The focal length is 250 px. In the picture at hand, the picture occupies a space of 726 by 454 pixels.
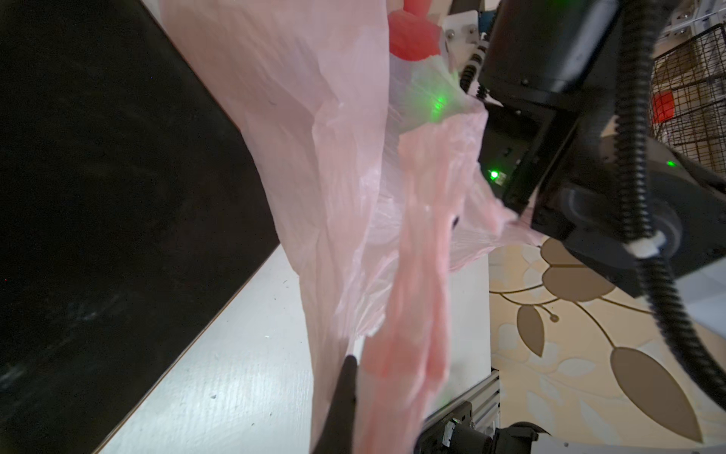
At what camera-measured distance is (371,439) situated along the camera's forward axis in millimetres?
60

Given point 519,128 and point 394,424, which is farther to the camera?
point 519,128

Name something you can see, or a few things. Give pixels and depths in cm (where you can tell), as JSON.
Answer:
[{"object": "red fruit", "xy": [412, 39]}, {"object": "dark mat", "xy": [117, 197], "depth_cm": 14.2}]

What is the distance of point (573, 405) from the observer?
55.2 cm

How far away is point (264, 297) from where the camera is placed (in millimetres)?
215

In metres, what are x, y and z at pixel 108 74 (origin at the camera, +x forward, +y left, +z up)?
(0.140, 0.141, 0.079)

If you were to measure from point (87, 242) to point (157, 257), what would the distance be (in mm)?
30

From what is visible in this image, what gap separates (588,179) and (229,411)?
0.27 m

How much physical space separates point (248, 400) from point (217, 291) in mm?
91

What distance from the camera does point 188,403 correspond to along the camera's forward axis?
17.0 centimetres

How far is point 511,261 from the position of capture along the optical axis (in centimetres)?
68.4

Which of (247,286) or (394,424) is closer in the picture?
(394,424)

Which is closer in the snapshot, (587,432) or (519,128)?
(519,128)

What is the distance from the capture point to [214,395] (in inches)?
7.18

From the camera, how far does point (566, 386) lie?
0.56 m

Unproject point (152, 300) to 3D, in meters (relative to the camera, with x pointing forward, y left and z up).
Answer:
(0.148, 0.124, -0.040)

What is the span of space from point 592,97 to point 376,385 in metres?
0.16

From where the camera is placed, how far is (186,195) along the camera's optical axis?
16.5cm
